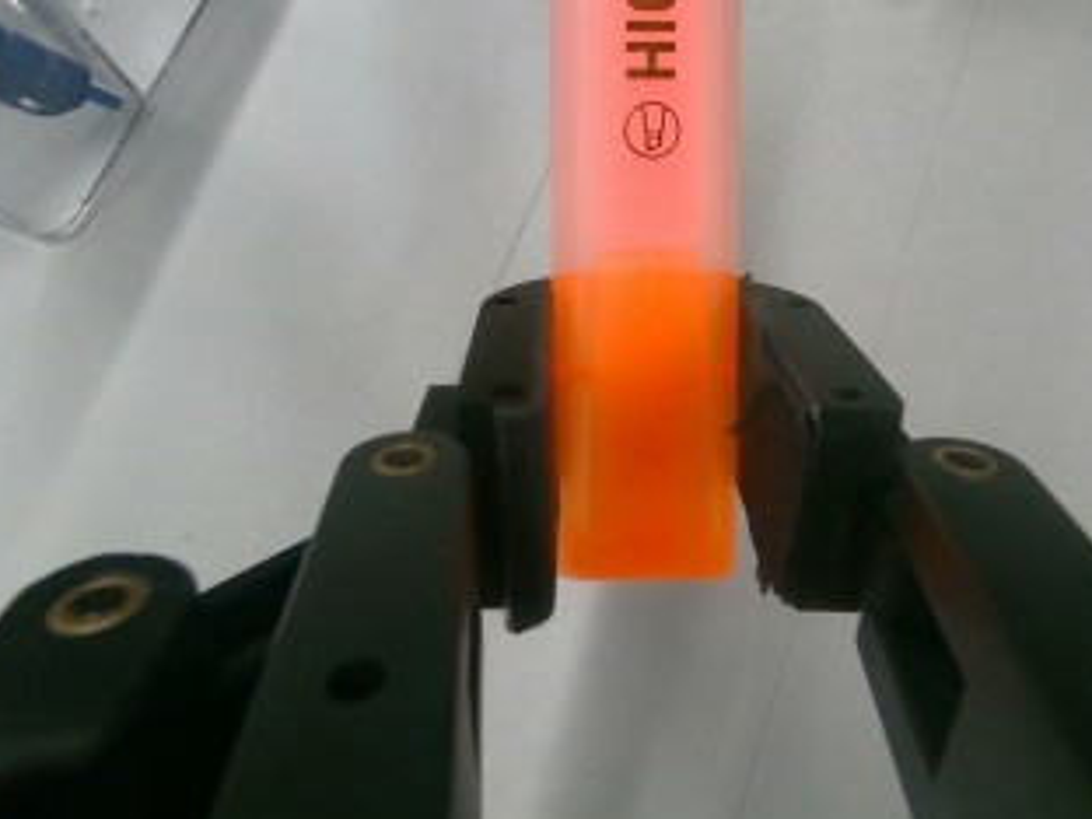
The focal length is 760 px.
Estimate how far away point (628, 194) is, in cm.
8.4
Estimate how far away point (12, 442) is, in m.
0.177
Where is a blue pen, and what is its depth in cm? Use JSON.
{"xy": [15, 71], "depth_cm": 16.3}
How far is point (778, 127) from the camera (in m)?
0.196
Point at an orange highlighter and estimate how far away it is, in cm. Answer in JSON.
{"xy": [645, 64], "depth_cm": 8.3}
